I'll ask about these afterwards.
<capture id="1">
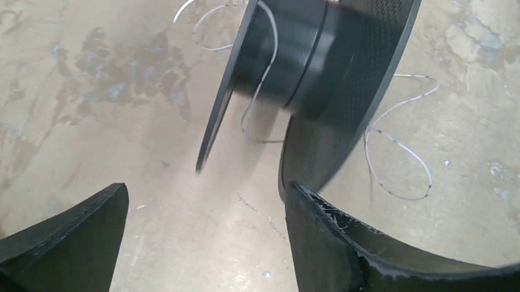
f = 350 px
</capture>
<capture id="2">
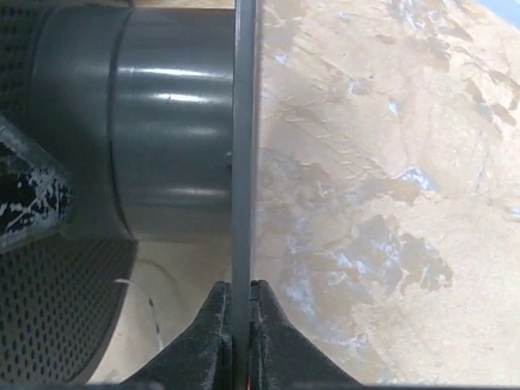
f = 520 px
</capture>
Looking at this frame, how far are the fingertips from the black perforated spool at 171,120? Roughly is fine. About 5 cm.
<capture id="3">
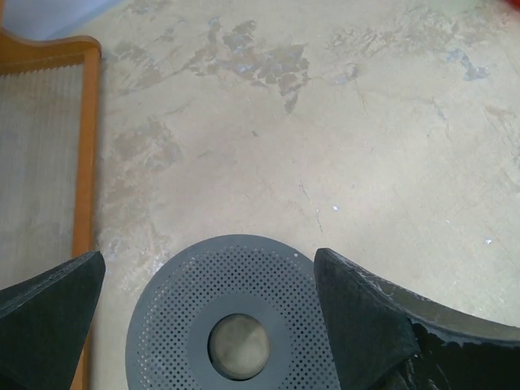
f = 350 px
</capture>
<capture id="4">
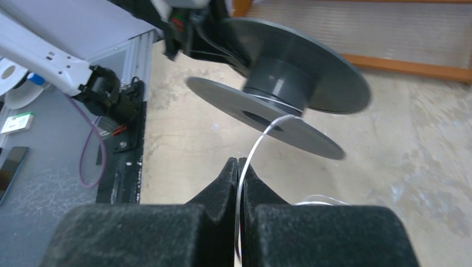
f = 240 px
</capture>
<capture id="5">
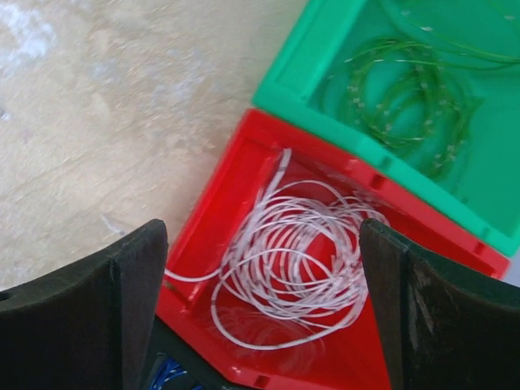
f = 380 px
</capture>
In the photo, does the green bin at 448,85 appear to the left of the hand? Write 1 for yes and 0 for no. 0
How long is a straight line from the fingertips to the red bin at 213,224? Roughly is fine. 5 cm from the fingertips.
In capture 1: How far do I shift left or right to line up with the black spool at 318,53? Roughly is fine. Roughly 6 cm right for the black spool at 318,53.
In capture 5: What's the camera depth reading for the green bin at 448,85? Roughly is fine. Its depth is about 27 cm.
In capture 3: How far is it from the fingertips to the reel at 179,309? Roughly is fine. About 18 cm straight-line.
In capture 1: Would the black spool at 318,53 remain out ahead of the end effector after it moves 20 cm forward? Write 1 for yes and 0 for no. 0
